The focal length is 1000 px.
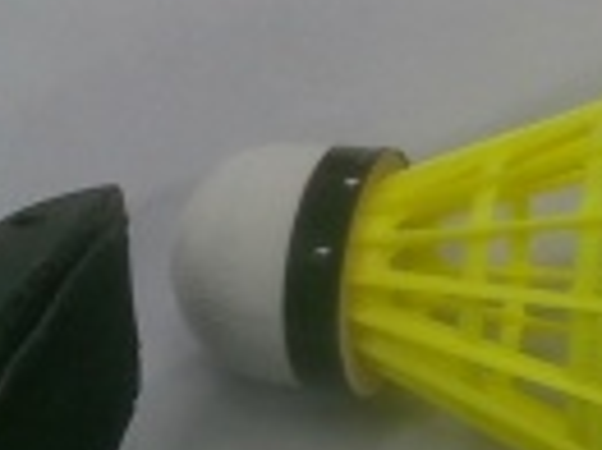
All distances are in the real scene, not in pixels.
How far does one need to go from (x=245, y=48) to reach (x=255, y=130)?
0.049 ft

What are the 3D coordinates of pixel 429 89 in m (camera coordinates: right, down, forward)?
(0.018, -0.019, 0.140)

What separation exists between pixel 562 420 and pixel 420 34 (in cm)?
7.6

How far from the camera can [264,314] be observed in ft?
0.33

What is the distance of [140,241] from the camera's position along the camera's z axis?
4.98 inches

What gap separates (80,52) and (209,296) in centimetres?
6.2

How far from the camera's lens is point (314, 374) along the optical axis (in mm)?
102

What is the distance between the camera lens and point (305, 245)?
0.320 ft

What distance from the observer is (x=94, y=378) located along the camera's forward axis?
83 millimetres

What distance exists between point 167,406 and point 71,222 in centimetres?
3.7

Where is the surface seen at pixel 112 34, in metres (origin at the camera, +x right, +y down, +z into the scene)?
(-0.026, -0.027, 0.144)

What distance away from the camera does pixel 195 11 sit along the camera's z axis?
0.480ft

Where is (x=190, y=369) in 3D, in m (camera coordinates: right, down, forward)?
(-0.012, 0.017, 0.117)

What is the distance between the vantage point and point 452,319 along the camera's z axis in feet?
0.32

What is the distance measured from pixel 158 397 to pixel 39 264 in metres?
0.04

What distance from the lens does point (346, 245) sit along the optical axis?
0.317 ft

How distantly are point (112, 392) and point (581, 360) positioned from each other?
0.04 m

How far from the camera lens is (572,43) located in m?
0.14
